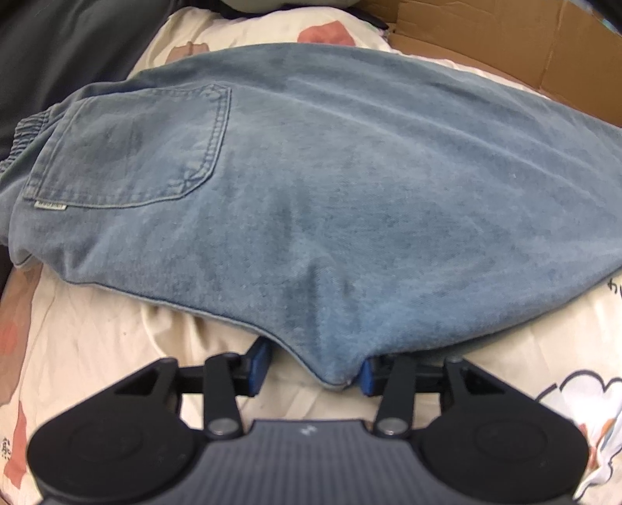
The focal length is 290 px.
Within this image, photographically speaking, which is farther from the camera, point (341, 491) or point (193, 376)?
point (193, 376)

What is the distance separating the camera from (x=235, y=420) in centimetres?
6.2

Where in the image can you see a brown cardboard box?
[505,47]

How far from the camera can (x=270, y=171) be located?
0.147m

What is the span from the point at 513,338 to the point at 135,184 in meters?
0.240

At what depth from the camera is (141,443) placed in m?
0.046

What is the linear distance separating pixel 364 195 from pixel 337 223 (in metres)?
0.026

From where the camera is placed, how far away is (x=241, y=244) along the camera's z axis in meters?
0.130

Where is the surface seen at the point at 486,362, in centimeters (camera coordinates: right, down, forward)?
(9.7, 5.0, 13.5)

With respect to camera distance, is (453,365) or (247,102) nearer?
(453,365)

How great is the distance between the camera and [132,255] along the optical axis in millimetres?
122

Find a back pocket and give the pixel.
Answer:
[136,148]

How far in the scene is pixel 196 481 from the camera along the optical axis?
4.0 centimetres

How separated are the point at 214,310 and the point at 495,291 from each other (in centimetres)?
13.8

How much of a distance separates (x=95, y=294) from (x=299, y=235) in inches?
4.85

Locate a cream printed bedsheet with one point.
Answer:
[97,330]

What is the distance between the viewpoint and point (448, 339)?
0.390 ft

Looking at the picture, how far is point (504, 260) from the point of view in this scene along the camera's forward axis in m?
0.140

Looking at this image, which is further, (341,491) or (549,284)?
(549,284)

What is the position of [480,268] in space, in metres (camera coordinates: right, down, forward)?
(0.089, -0.002, 0.135)
